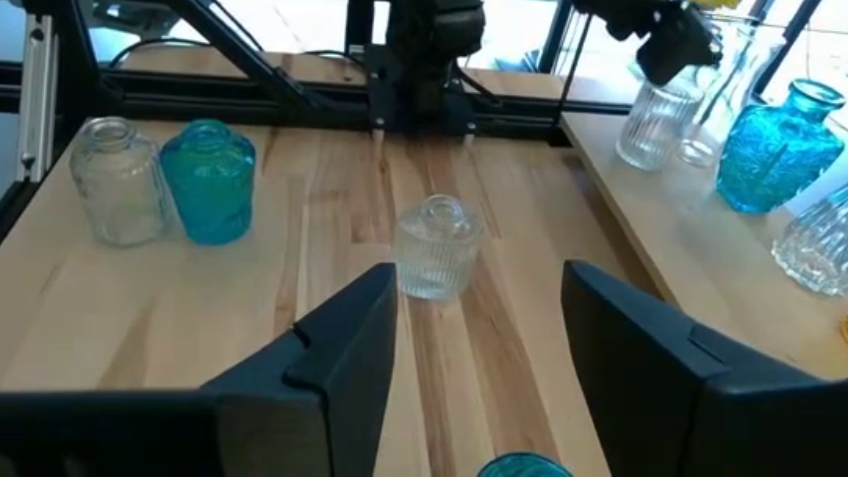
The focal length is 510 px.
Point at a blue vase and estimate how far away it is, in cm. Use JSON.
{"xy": [784, 147], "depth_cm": 45.3}
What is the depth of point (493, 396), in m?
0.361
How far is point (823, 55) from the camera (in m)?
3.709
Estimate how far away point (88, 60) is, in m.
0.492
